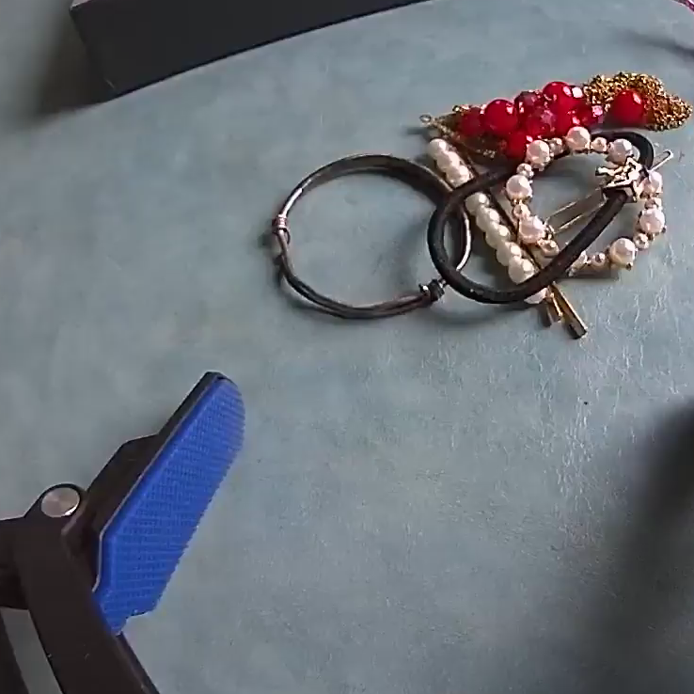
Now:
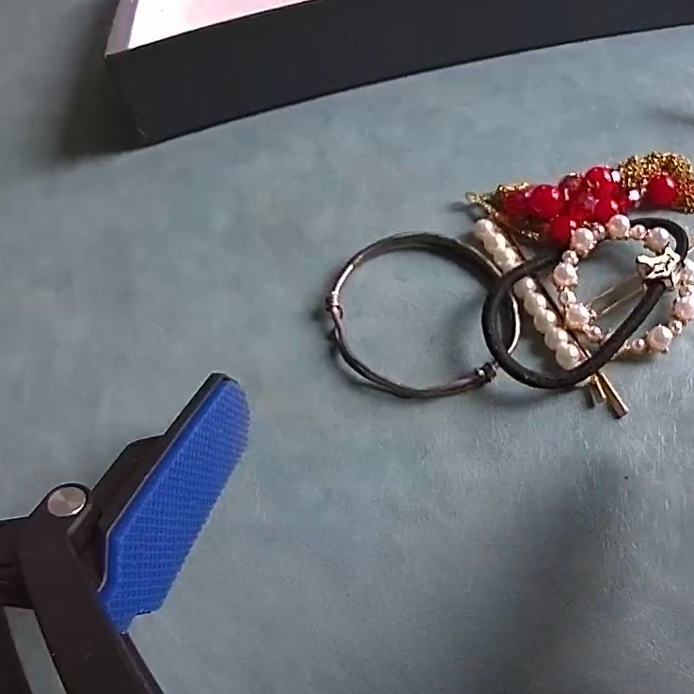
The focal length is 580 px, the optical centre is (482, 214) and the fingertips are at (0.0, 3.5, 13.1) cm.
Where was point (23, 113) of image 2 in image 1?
[6, 80]
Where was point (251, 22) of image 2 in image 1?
out of view
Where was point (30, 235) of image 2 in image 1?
[5, 191]
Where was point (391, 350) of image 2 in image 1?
[338, 272]
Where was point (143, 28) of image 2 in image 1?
out of view
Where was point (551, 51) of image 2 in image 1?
out of view
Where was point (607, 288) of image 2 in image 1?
[567, 203]
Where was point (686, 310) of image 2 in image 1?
[653, 224]
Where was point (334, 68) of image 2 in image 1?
[298, 8]
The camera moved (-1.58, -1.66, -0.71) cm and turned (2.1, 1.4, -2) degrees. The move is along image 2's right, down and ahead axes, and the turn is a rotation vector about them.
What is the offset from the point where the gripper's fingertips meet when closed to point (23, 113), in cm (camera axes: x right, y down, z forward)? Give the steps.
Same point in image 1: (6, 80)
Lens distortion: too large to triangulate
Depth ≈ 20.7 cm
Right of the camera ≈ -21.6 cm
Down from the camera ≈ -4.8 cm
Offset = (right, down, depth) - fingertips = (-21.6, -4.8, 20.7) - (0.0, 3.5, 13.1) = (-21.6, -8.3, 7.6) cm
Would closing now pinch that exact spot? no
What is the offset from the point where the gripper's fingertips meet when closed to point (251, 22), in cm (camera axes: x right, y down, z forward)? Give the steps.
Same point in image 1: out of view, so can't triangulate
Depth ≈ 17.2 cm
Right of the camera ≈ -7.6 cm
Down from the camera ≈ -6.3 cm
Offset = (right, down, depth) - fingertips = (-7.6, -6.3, 17.2) - (0.0, 3.5, 13.1) = (-7.6, -9.8, 4.1) cm
Would closing now pinch that exact spot? no
